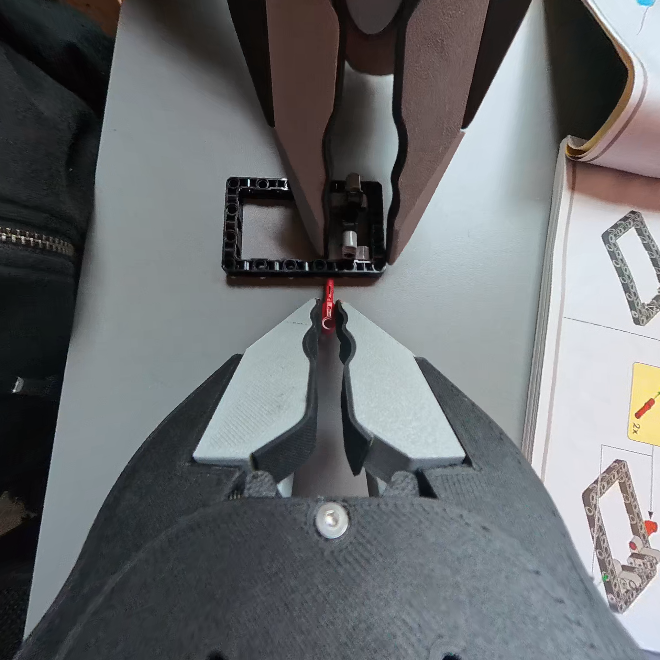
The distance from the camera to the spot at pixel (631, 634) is 13.5 cm.
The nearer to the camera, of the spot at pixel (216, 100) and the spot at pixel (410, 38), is the spot at pixel (410, 38).
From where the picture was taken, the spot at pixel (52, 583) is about 12.9 cm away.
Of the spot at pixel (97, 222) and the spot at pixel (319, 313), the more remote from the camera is the spot at pixel (97, 222).
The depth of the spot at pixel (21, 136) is 11.9 cm.
